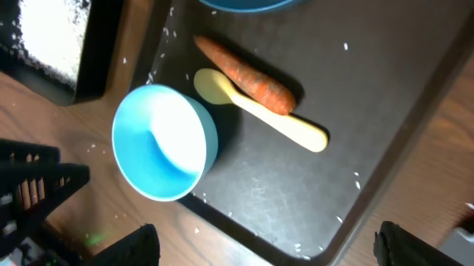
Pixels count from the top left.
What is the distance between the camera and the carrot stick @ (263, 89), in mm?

247

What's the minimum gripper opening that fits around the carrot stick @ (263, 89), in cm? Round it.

2

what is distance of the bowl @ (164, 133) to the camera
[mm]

320

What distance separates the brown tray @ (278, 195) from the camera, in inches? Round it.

11

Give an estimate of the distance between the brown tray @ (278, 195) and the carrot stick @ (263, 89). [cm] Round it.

11

